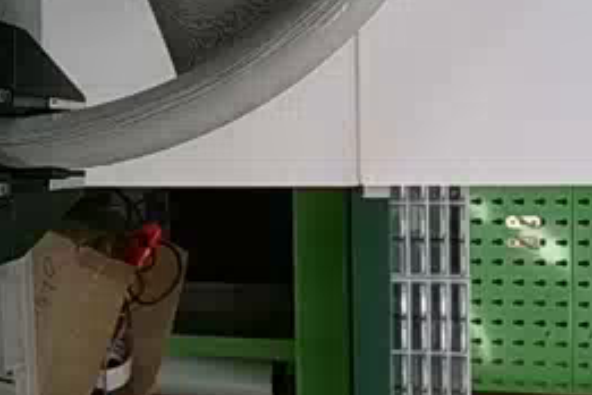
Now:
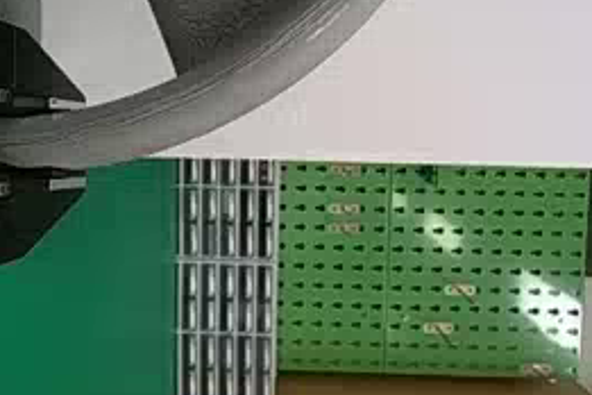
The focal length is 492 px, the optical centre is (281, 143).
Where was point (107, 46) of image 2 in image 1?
[565, 72]
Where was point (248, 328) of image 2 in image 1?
[442, 347]
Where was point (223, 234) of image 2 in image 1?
[414, 251]
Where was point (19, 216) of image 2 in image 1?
on the gripper
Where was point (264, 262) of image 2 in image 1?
[457, 279]
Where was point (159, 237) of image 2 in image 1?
hidden
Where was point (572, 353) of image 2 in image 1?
out of view
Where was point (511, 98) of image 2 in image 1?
out of view
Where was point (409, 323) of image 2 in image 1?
out of view
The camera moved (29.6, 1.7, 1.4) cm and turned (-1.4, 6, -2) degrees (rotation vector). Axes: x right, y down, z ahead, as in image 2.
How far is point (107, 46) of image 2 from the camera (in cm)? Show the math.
Same point in image 1: (565, 72)
Lens distortion: small
With the camera's turn undone = (565, 72) rotated by (1.4, -6, 2) degrees = (503, 72)
Disparity in x = 503 − 107 = 396 px
Pixels from centre = 503 − 281 = 222 px
Depth = (focal length × move right − pixels from centre × move ahead) / disparity = (492 × 29.6 − 222 × 1.4) / 396 = (14563.2 − 310.8) / 396 = 14252.4 / 396 = 36.0 cm
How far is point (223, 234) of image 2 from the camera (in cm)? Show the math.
Same point in image 1: (414, 251)
Lens distortion: small
With the camera's turn undone = (414, 251) rotated by (1.4, -6, 2) degrees = (356, 240)
Disparity in x = 356 − 223 = 133 px
Pixels from centre = 356 − 281 = 75 px
Depth = (focal length × move right − pixels from centre × move ahead) / disparity = (492 × 29.6 − 75 × 1.4) / 133 = (14563.2 − 105) / 133 = 14458.2 / 133 = 108.7 cm
